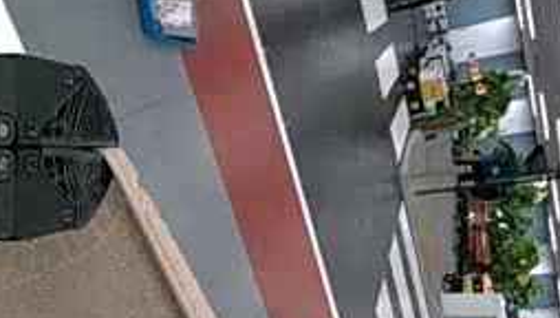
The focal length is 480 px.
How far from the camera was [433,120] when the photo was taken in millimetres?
8345

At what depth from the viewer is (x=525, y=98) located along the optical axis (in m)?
10.851

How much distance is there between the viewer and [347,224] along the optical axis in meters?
4.151

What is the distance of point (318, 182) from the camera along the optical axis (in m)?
3.665

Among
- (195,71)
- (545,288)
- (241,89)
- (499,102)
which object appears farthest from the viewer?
(545,288)

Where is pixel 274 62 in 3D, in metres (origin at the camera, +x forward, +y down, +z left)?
(3.245, -0.655, 0.039)

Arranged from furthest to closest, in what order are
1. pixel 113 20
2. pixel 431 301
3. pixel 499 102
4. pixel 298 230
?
pixel 499 102 > pixel 431 301 > pixel 298 230 > pixel 113 20

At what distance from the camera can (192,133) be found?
2.185 meters

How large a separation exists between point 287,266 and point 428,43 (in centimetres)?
972.3

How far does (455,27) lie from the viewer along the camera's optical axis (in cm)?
1221.4

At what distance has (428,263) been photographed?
7381mm

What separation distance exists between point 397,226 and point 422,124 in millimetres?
2878

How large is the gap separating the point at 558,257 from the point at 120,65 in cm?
1101.7

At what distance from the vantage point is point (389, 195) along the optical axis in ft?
19.250

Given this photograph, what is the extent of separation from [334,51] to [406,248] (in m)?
2.949

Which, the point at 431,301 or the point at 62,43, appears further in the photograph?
the point at 431,301

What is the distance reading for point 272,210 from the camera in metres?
2.829

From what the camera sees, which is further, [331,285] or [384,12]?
[384,12]

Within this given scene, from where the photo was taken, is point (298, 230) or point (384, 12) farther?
point (384, 12)

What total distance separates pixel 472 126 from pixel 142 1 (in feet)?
25.382

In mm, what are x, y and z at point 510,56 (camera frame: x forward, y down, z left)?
(11763, -2546, -5703)

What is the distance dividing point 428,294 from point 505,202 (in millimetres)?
4516

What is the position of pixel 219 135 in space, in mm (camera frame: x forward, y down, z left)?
(2408, -118, 307)
